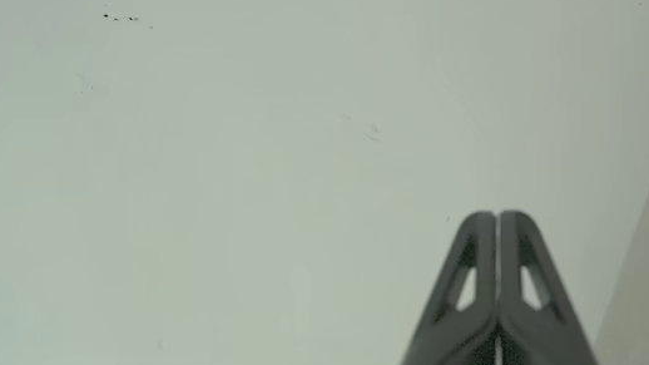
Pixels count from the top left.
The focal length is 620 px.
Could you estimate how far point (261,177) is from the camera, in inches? 29.4 in
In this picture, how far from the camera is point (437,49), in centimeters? 61.0 cm
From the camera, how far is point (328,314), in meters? 0.830 m
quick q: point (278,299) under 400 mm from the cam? No
